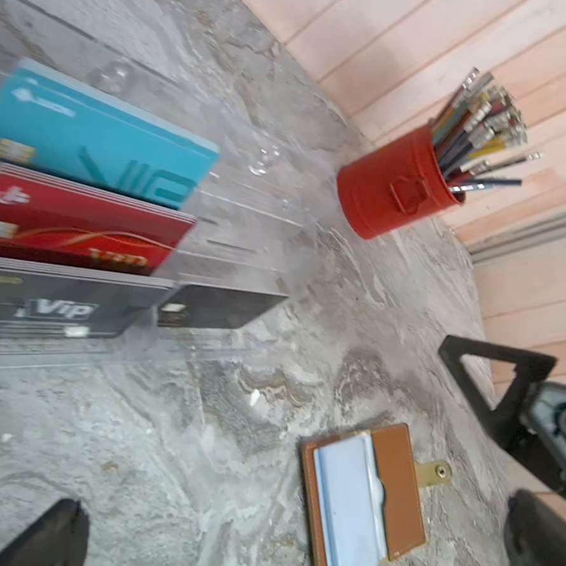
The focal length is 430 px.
> Which side should I shove the red cup located at (391, 186) from, right or left, so it slides out of the frame across the more distant side edge?
Right.
> Suppose the red card located at (49, 220) gets towed away from the red cup located at (391, 186). Which side of the red card located at (49, 220) is at the back, left or right?
Right.
> Suppose a sound pulse were emitted from the camera. Which would it hit later, the red cup located at (391, 186) or the red card located at (49, 220)?
The red cup.
> Panning which way, left or right, would bring the red card located at (49, 220) through the centre of the view before it exits?
Left.
> Suppose a cable pulls the red cup located at (391, 186) and the red card located at (49, 220) toward the lens at the same speed. Does the red card located at (49, 220) arrive first?
Yes.
